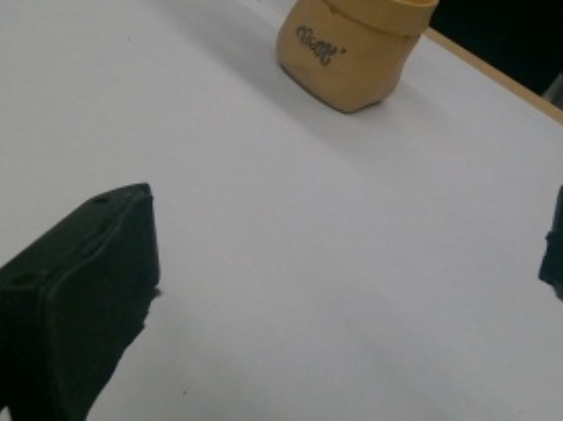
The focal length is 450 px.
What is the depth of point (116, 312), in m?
0.071
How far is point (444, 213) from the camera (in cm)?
24.4
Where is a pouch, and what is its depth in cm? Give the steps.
Position in the image: (353, 27)
Edges: (297, 2), (405, 59)
Apparent size = sqrt((405 - 297)^2 + (59 - 2)^2) = 122 px
True size: about 7.5 cm
Depth = focal length * true size / apparent size = 450 * 7.5 / 122 = 27.7 cm
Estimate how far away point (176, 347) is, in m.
0.145
